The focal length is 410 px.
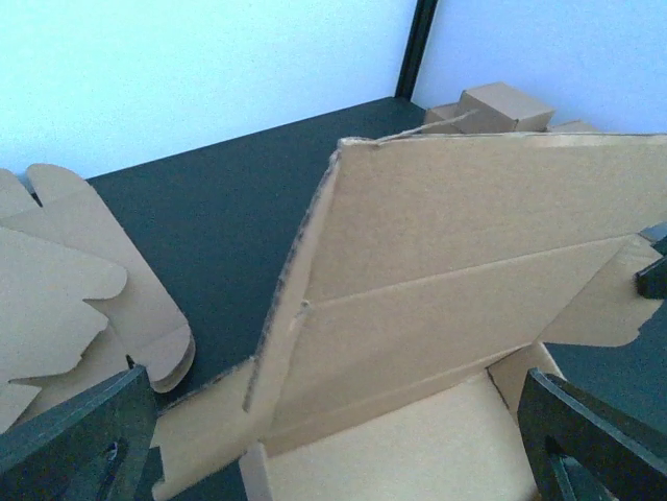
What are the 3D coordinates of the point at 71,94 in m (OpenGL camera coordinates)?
(-0.326, 0.197, -0.501)

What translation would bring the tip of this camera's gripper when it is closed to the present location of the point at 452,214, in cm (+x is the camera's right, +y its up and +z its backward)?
(3.3, 4.4, -2.2)

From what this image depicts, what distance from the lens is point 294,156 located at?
666 mm

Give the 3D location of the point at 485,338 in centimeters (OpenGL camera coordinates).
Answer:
(8.1, -4.5, -21.8)

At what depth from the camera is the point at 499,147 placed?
0.105 m

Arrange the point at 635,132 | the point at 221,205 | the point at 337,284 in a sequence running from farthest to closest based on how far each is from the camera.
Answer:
the point at 635,132
the point at 221,205
the point at 337,284

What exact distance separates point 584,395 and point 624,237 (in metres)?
0.141

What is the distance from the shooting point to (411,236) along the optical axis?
0.117m

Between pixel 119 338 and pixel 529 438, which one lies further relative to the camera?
pixel 119 338

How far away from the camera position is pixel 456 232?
125 millimetres

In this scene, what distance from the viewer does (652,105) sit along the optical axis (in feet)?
1.980

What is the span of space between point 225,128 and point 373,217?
64.3 centimetres

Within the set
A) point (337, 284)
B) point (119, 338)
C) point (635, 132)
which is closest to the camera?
point (337, 284)

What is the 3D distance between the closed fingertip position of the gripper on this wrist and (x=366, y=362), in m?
0.081

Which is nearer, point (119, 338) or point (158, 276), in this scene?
point (119, 338)

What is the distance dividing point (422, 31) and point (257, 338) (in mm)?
735

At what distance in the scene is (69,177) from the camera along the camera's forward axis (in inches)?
20.09

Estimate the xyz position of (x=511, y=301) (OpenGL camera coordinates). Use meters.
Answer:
(0.082, -0.022, -0.189)

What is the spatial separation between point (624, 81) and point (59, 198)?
32.07 inches

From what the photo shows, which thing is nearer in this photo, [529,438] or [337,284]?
[529,438]

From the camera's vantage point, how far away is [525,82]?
2.399 ft

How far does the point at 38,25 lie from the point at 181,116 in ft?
0.663

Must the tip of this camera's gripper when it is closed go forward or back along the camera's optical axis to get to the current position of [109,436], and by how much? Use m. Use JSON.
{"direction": "back", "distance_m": 0.018}

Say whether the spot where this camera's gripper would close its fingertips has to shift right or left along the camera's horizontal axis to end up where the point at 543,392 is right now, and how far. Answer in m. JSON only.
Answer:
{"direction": "right", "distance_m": 0.043}

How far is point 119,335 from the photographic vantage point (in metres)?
0.382

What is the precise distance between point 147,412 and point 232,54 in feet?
2.064

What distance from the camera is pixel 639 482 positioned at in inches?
2.33
